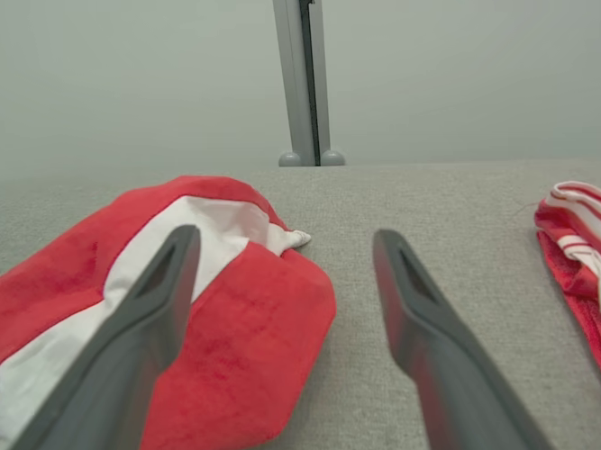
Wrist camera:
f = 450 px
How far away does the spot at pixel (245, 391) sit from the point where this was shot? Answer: In this image, the depth of the spot at pixel (245, 391) is roughly 17 cm.
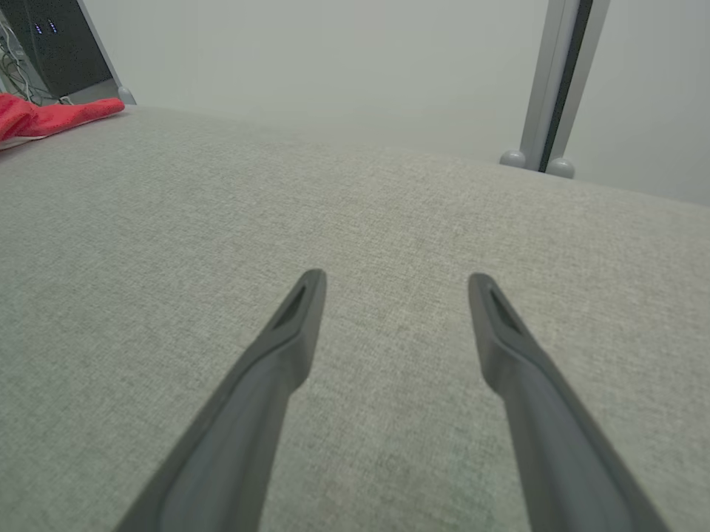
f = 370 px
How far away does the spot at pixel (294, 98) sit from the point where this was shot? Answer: In this image, the depth of the spot at pixel (294, 98) is roughly 69 cm.
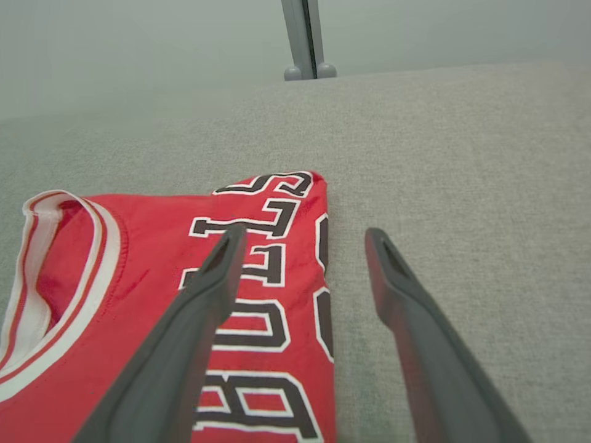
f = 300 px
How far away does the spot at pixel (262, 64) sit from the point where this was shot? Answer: In this image, the depth of the spot at pixel (262, 64) is roughly 63 cm.
